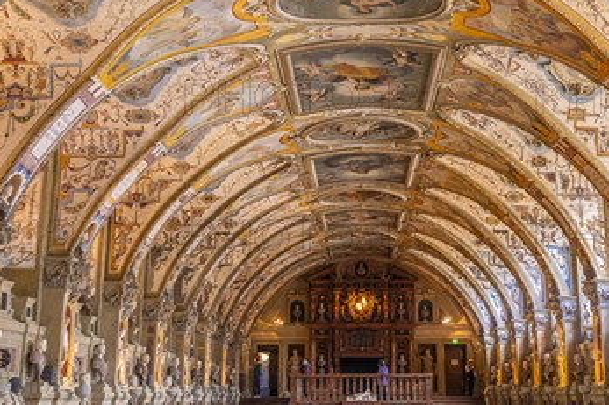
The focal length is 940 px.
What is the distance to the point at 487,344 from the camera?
44.9 m

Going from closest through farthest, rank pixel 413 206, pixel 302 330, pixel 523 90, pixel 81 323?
1. pixel 523 90
2. pixel 81 323
3. pixel 413 206
4. pixel 302 330

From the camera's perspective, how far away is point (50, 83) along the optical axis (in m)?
15.2

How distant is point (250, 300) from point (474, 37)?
30.6 meters

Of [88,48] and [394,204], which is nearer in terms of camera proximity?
[88,48]

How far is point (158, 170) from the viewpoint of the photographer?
2278 centimetres

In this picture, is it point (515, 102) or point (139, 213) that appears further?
point (139, 213)

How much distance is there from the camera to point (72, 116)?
15.6m

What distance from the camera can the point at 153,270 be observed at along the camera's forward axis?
2721 cm

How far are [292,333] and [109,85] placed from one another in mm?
36766

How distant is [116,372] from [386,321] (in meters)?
28.6

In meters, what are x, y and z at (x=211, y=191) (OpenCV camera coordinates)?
(-2.56, -0.30, 26.29)

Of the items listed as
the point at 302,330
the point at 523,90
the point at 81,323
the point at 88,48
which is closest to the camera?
the point at 88,48

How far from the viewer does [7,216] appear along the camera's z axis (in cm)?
1539

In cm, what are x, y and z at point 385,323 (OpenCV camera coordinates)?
(423, 630, 4956)

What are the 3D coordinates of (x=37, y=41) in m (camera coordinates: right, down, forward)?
(-4.14, -2.51, 14.79)

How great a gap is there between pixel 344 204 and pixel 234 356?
579 inches

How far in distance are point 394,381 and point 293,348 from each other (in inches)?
521

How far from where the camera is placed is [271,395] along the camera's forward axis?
50.9m

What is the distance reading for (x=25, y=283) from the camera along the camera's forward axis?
18.8 metres

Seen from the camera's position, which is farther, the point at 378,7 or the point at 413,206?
the point at 413,206

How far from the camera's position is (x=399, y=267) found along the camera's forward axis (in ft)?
164

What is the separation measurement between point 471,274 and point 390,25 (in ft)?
82.3
